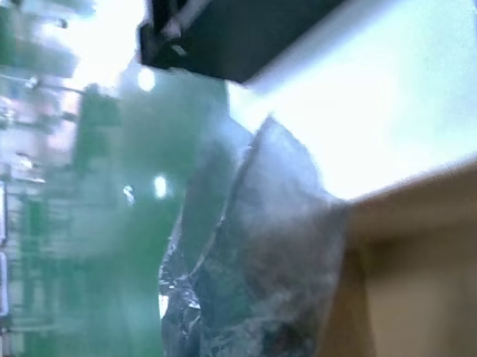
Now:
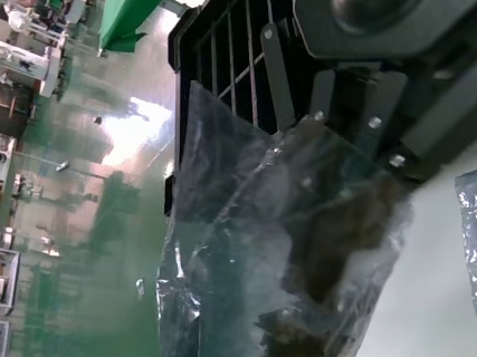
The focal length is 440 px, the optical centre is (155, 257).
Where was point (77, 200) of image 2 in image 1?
[54, 120]
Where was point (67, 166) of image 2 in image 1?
[38, 84]
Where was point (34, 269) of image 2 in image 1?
[21, 197]
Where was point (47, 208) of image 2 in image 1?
[24, 132]
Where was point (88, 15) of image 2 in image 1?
out of view
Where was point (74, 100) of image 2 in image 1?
[35, 8]
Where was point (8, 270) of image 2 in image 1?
out of view
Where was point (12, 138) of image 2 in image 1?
out of view
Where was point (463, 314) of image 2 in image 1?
[470, 107]
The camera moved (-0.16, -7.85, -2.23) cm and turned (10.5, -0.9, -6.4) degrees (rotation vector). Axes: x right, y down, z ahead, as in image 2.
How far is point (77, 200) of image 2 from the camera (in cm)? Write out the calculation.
In image 1: (54, 120)
Lens distortion: small
Without the rotation = (54, 120) rotated by (-10.5, 0.9, 6.4) degrees = (76, 195)
Disparity in y = 195 − 200 = -5 px, too small to triangulate
Depth by eye ≈ 460.8 cm
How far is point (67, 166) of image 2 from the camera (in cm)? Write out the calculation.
In image 1: (38, 84)
Lens distortion: small
Without the rotation = (38, 84) rotated by (-10.5, 0.9, 6.4) degrees = (66, 161)
Disparity in y = 161 − 166 = -5 px, too small to triangulate
Depth by eye ≈ 523.0 cm
